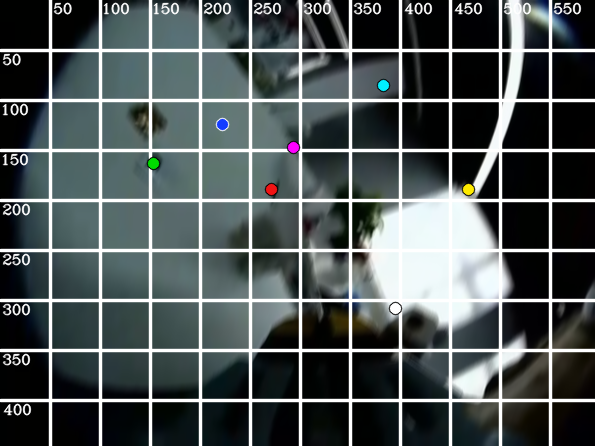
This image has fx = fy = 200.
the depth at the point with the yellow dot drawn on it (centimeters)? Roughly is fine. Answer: 227
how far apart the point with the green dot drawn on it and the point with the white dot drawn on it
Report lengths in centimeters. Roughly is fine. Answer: 249
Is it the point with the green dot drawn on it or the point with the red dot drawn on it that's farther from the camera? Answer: point with the red dot drawn on it
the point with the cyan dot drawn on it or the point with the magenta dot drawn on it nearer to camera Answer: point with the magenta dot drawn on it
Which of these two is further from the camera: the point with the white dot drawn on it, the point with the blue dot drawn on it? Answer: point with the white dot drawn on it
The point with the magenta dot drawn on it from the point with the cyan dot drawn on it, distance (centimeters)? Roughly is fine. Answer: 214
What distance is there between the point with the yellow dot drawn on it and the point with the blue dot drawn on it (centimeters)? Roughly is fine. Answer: 313
